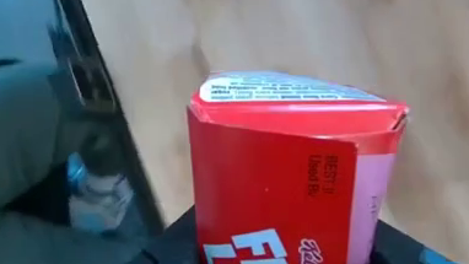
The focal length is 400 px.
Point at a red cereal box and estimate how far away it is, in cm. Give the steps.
Location: (294, 222)
Endpoints: (197, 220), (377, 220)
Size in the image = 377 - 197 = 180 px
Real size ≈ 3.2 cm
Depth = focal length × real size / size in the image = 400 × 3.2 / 180 = 7.1 cm
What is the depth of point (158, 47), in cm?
36.6
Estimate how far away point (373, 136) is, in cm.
6.4
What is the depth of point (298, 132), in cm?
6.4
